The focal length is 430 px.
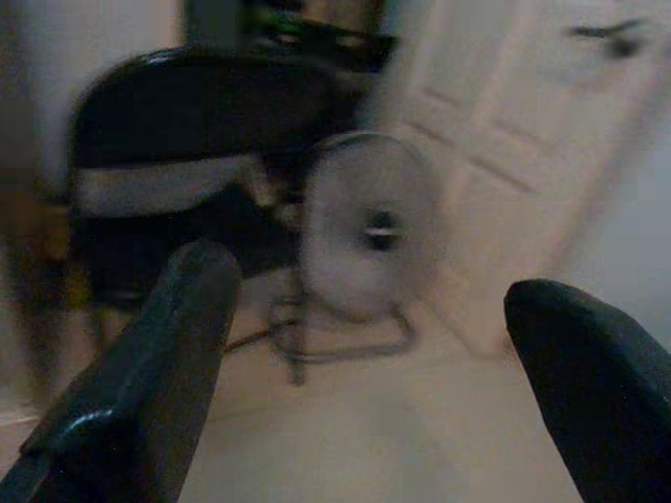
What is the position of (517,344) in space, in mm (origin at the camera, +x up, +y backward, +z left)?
(-21, -98, -42)

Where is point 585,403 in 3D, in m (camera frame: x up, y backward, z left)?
(-0.026, -0.074, -0.043)

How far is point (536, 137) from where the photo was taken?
3.125ft

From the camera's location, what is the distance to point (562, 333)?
80 millimetres

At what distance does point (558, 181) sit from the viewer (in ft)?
3.039

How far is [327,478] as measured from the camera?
818 millimetres

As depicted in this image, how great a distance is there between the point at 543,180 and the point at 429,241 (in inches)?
11.26

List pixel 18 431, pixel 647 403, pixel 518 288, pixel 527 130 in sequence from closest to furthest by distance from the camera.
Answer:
pixel 647 403
pixel 518 288
pixel 18 431
pixel 527 130

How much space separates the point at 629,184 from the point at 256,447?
93.9 cm

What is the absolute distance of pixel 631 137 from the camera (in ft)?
2.812

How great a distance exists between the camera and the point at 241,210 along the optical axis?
840 millimetres

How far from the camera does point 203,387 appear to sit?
3.17 inches

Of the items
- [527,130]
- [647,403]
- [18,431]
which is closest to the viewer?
[647,403]

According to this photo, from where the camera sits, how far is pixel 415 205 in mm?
970

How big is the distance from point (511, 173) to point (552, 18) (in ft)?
1.091

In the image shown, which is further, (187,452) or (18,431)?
(18,431)

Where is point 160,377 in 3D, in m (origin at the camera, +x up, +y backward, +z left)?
(-0.018, -0.061, 0.025)

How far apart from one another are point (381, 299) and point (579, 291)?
2.792 feet

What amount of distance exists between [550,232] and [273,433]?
0.741 m

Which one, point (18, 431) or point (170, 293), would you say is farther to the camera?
point (18, 431)

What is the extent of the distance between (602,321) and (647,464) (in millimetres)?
22

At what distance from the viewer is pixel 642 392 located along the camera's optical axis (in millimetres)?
61

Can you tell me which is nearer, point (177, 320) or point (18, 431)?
point (177, 320)
